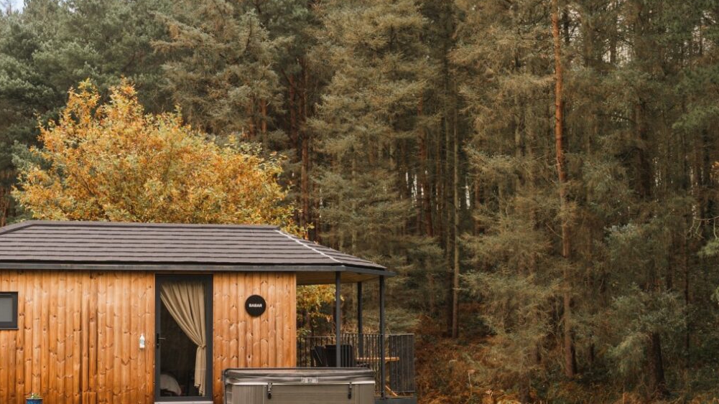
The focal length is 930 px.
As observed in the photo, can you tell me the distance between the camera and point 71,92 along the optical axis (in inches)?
1145

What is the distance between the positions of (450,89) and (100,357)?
68.3 ft

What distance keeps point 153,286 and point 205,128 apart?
1972 centimetres

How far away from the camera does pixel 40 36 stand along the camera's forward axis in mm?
34367

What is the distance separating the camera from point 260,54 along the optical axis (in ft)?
104

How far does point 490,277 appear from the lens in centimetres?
2429

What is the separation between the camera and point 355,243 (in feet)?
98.0

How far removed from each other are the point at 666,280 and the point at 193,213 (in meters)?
12.8

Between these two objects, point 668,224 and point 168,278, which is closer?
point 168,278

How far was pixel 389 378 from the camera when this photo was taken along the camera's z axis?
16.4 meters

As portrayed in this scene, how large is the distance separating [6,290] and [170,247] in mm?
2647

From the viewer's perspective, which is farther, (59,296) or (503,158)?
(503,158)

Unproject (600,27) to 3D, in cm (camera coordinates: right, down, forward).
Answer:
(618, -448, 2456)

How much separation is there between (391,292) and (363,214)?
2.77 m

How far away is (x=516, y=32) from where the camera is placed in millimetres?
24615

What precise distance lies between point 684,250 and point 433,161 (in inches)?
436

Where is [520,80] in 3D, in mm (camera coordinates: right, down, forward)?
(4032, -3039, 23801)

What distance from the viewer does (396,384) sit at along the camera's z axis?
16226 mm

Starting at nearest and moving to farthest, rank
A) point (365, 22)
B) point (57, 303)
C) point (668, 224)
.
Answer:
point (57, 303) → point (668, 224) → point (365, 22)

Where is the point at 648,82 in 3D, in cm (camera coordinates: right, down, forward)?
(694, -285, 2289)

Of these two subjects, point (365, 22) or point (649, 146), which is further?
point (365, 22)

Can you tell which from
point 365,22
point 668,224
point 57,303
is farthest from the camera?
point 365,22

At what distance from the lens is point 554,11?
24.6 m
